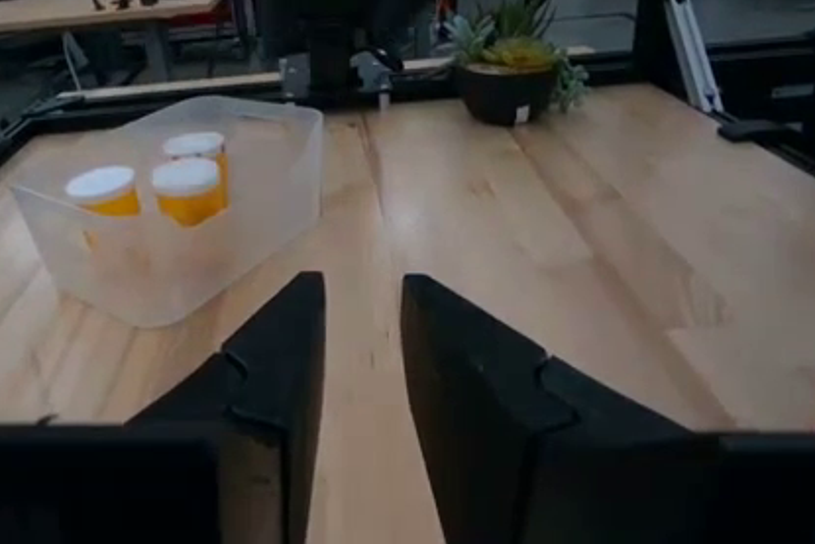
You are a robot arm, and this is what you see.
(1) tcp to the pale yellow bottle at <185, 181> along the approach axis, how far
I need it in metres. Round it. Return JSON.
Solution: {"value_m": 0.30}
